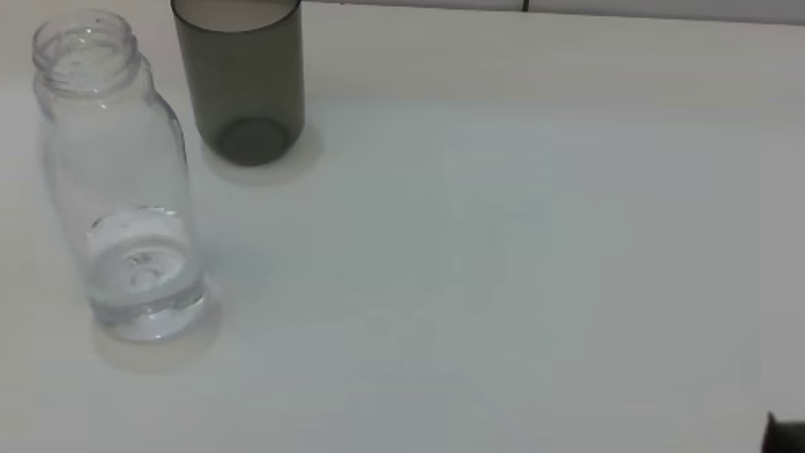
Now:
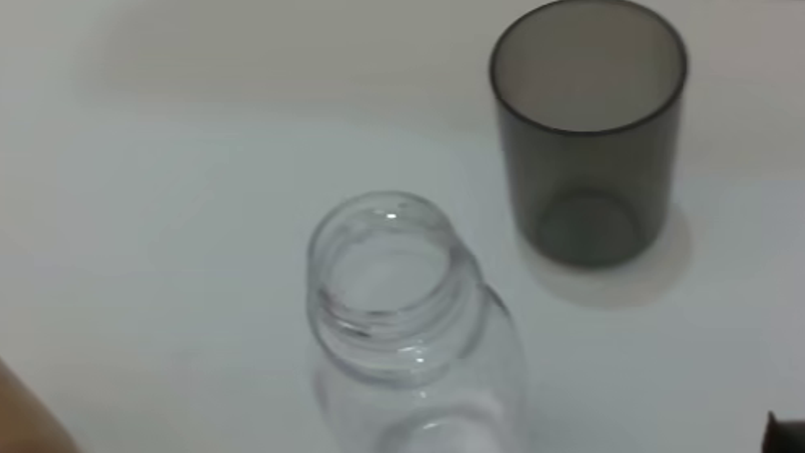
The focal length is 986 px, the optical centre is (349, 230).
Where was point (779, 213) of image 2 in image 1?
[382, 126]
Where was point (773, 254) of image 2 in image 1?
[377, 148]
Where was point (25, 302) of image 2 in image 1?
out of view
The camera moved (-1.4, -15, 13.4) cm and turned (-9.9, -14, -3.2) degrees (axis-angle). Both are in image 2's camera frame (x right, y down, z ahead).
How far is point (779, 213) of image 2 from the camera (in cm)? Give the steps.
Match in image 1: (382, 126)
Lens distortion: small
Without the rotation = (382, 126) rotated by (9.9, 14, 3.2) degrees = (648, -51)
Disparity in y = -51 - 213 = -264 px
Pixels from centre = -51 - 230 = -281 px
Depth = (focal length * move down - pixels from centre * move ahead) / disparity = (986 * (-15) - (-281) * 13.4) / (-264) = (-14790 - (-3765.4)) / (-264) = -11024.6 / (-264) = 41.8 cm
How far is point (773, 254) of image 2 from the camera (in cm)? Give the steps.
Match in image 1: (377, 148)
Lens distortion: small
Without the rotation = (377, 148) rotated by (9.9, 14, 3.2) degrees = (640, -26)
Disparity in y = -26 - 254 = -280 px
Pixels from centre = -26 - 230 = -256 px
Depth = (focal length * move down - pixels from centre * move ahead) / disparity = (986 * (-15) - (-256) * 13.4) / (-280) = (-14790 - (-3430.4)) / (-280) = -11359.6 / (-280) = 40.6 cm
